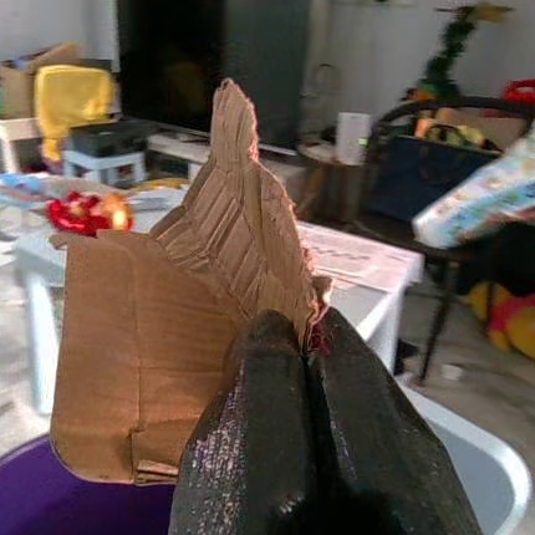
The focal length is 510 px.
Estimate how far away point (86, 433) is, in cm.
12.9
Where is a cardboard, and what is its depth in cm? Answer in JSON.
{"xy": [161, 299], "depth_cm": 15.3}
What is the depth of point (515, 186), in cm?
112.1
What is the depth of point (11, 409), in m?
1.240
